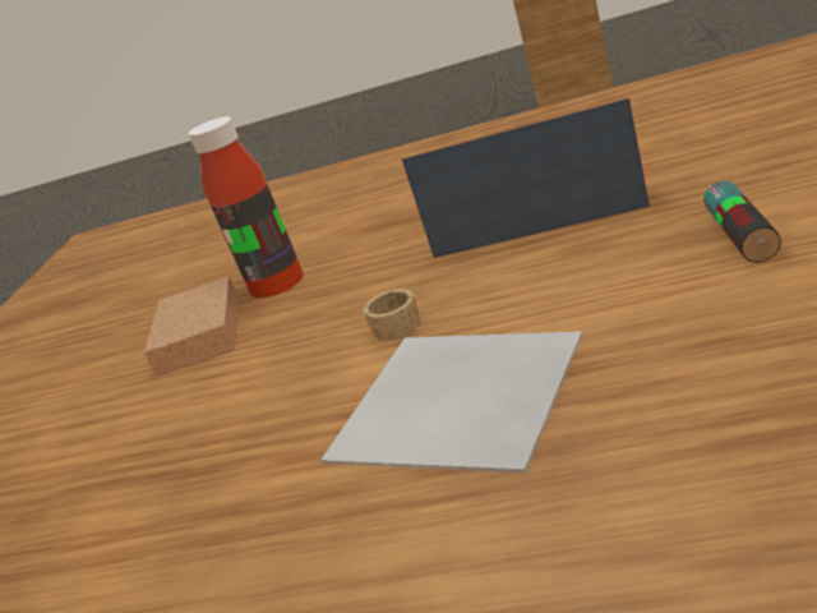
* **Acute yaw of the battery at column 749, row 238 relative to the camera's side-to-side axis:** 89 degrees
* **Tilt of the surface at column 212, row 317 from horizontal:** 0 degrees
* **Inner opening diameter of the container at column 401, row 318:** 1.0in
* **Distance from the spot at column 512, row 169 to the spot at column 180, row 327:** 9.5in
